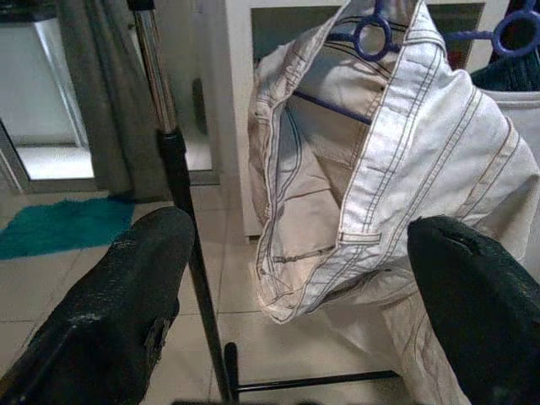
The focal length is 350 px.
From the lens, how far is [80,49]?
101.3cm

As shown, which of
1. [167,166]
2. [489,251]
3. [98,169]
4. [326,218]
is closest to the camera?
[489,251]

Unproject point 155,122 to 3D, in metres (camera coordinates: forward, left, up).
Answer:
(0.349, 0.123, 0.081)

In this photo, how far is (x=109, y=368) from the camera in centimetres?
6.1

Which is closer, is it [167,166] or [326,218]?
[167,166]

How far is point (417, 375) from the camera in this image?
1.584 ft

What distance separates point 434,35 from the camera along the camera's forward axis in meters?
0.28

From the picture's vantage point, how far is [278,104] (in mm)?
373

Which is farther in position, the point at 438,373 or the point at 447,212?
the point at 438,373

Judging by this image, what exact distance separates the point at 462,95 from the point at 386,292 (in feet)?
0.83

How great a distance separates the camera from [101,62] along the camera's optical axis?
3.432 ft

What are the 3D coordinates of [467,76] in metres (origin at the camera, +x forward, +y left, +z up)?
(0.294, -0.165, 0.108)

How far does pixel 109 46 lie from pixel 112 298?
1.17 meters

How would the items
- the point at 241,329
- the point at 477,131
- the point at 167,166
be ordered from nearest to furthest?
the point at 477,131
the point at 167,166
the point at 241,329

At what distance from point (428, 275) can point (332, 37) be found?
1.073 feet

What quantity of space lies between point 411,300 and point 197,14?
1096 millimetres

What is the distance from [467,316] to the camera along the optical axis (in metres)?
0.07

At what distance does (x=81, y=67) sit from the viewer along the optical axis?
1.04m

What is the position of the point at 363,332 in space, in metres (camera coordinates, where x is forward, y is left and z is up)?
(0.697, -0.178, -0.268)

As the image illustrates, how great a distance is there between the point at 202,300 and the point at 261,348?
465mm

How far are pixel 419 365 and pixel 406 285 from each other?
0.14 metres

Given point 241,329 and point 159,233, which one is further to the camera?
point 241,329

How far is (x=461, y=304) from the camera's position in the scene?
0.248ft
